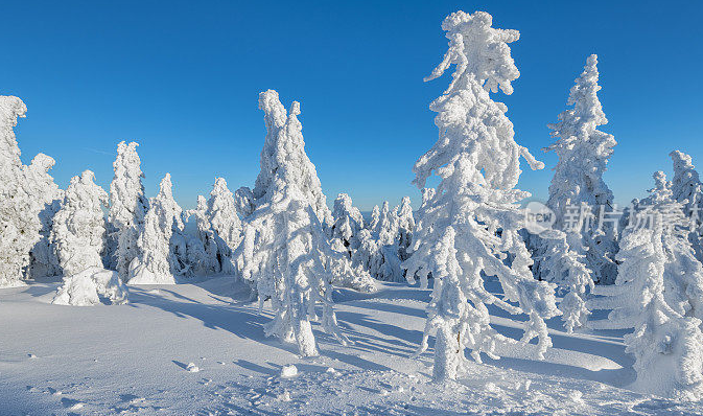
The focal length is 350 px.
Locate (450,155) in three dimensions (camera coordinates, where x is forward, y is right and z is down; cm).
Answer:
(971, 267, -141)

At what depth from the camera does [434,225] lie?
30.9 ft

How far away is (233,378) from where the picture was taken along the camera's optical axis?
304 inches

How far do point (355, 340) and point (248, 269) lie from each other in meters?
4.68

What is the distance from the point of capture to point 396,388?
301 inches

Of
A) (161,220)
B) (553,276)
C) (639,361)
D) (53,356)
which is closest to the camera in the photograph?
(53,356)

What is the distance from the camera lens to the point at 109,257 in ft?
131

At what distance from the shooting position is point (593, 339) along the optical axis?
49.4 ft

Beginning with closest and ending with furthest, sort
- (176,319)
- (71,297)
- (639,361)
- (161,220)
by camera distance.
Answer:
(639,361) → (176,319) → (71,297) → (161,220)

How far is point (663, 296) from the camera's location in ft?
36.1

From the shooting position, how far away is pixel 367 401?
6697 millimetres

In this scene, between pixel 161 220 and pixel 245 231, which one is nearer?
pixel 245 231

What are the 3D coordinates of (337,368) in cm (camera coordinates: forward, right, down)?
(905, -37, 419)

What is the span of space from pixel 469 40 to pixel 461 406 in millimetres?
9256

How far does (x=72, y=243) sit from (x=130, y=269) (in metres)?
5.74

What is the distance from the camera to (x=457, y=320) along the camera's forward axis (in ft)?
29.2

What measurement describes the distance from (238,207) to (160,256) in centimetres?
2086

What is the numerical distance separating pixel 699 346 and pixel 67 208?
34.7m

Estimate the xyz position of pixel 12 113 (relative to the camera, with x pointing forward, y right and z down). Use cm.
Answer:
(2196, -2184, -605)

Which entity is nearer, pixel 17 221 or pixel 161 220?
pixel 17 221

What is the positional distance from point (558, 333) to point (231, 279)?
24134mm

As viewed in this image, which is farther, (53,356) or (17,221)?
(17,221)

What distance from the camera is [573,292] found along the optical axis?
15.9 metres
